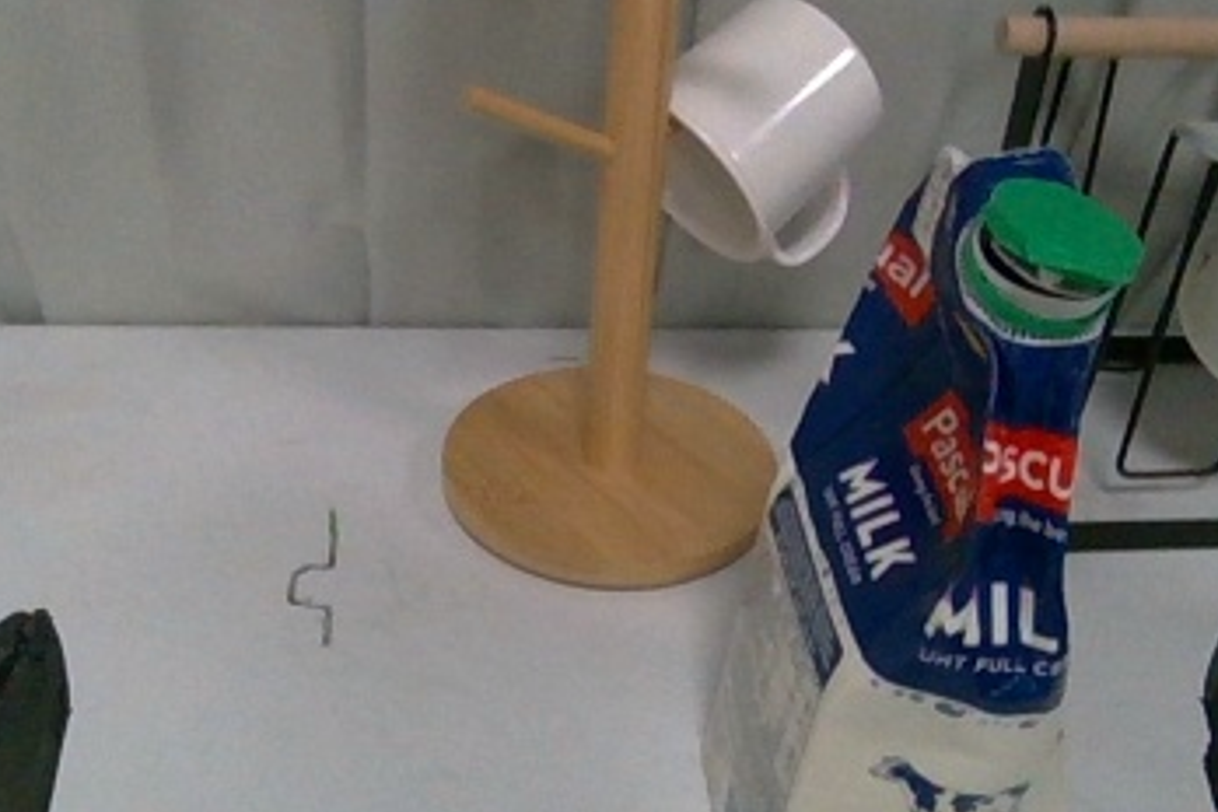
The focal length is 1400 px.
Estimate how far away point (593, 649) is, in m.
0.466
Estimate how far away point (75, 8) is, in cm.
51.8
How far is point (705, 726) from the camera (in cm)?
42.1
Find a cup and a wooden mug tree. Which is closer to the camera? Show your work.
Cup: pixel (775, 99), depth ≈ 46.0 cm
Wooden mug tree: pixel (603, 470), depth ≈ 52.3 cm
Depths: 46.0 < 52.3
Closer to the camera: cup
